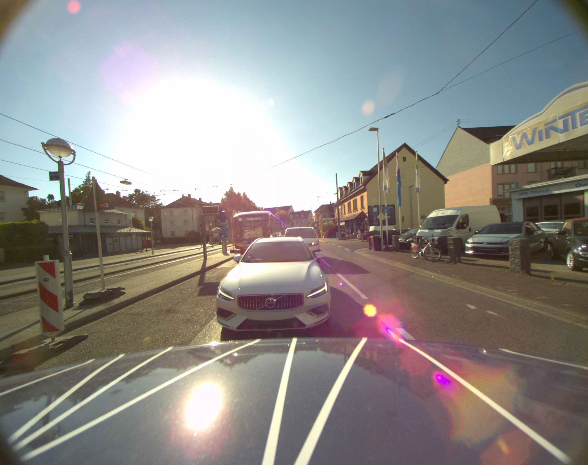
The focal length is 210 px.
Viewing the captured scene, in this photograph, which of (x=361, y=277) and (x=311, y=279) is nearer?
(x=311, y=279)

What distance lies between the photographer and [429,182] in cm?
2900

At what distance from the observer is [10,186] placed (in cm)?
2956

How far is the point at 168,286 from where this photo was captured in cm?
669

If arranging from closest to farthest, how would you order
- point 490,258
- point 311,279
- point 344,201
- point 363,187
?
point 311,279 → point 490,258 → point 363,187 → point 344,201

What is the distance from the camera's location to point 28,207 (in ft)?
104

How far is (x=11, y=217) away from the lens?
97.6 feet

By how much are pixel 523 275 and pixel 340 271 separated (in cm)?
533

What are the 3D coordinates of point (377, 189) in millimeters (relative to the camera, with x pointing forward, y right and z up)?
(28770, 11450, 6339)

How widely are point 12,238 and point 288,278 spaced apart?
29638mm

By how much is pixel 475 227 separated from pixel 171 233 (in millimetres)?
65554

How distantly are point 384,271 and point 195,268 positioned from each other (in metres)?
8.81

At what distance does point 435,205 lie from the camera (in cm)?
2914

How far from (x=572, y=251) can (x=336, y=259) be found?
840 cm

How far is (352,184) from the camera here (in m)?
36.9

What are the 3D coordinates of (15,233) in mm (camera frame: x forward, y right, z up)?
(18515, -25068, 148)

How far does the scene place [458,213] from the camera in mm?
10837

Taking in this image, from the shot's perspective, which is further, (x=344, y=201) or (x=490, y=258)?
(x=344, y=201)

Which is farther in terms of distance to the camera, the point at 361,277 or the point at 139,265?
the point at 139,265

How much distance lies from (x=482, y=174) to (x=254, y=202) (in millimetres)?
64463

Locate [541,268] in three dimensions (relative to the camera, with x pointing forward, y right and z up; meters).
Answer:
(7.05, 8.39, -1.13)

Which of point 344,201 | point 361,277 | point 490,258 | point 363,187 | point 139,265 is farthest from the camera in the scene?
point 344,201

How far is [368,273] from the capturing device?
8133 millimetres
